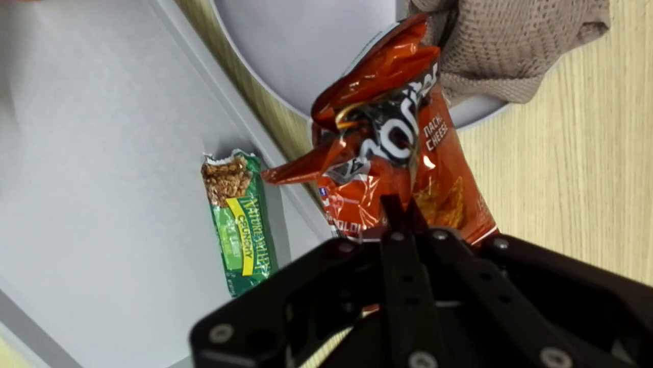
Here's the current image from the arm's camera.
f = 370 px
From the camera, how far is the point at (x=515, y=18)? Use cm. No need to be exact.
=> Approximately 21 centimeters.
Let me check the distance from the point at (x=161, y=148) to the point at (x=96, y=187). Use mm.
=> Approximately 66 millimeters.
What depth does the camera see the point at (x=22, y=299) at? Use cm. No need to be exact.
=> Approximately 34 centimeters.
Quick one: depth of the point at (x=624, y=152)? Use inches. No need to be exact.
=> Approximately 11 inches.
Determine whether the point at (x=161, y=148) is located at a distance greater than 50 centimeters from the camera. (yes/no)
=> No.
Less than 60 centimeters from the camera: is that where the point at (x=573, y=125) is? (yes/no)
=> Yes.
